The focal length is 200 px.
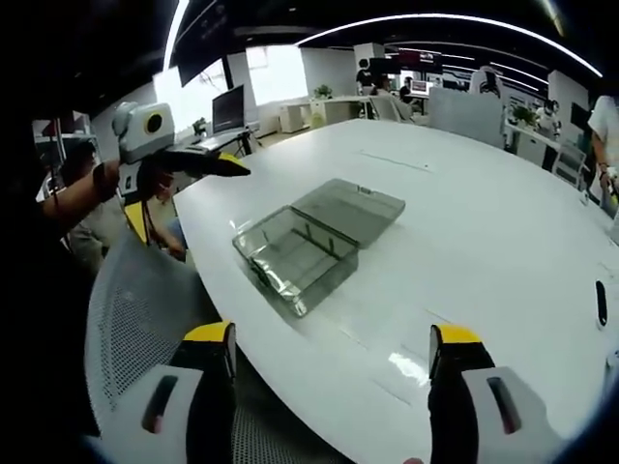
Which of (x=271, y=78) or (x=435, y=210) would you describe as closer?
(x=435, y=210)

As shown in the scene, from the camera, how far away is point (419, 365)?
16.6 cm

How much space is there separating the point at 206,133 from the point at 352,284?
2.884 m

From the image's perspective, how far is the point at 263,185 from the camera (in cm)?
54.5

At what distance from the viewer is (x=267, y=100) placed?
376.9cm

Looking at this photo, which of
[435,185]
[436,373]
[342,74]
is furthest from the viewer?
[342,74]

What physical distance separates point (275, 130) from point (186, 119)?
7.058 feet

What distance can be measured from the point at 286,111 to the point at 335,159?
4.135m

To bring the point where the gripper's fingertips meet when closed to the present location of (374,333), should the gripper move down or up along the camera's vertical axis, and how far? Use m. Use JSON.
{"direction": "down", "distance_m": 0.056}

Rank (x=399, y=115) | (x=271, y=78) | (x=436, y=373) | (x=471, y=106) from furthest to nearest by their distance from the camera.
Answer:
(x=271, y=78), (x=399, y=115), (x=471, y=106), (x=436, y=373)

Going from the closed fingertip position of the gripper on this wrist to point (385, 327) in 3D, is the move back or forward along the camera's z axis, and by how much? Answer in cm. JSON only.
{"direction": "forward", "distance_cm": 8.3}

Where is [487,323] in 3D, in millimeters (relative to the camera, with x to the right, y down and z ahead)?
(202, 110, 177)

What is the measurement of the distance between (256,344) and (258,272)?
9.5cm

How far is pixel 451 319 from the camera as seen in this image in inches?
7.77

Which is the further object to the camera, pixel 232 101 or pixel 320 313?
pixel 232 101

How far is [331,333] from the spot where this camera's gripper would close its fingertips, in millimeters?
104

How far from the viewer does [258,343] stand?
0.212m

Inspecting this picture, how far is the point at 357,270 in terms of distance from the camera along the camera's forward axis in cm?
28.1

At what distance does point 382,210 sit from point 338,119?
4070 mm

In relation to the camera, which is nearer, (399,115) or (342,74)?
(399,115)

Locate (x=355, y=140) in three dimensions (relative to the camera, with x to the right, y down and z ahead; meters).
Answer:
(0.122, -0.392, 0.772)

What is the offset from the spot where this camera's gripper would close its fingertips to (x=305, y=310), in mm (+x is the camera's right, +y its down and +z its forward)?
(-36, 35, 105)

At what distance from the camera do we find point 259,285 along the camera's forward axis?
11.07 inches

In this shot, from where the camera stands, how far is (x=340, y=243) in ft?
0.936

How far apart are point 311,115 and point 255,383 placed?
439.9 cm

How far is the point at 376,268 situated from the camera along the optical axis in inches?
10.98

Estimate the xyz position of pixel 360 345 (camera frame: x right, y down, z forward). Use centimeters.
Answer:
(3.8, 12.1, 19.9)
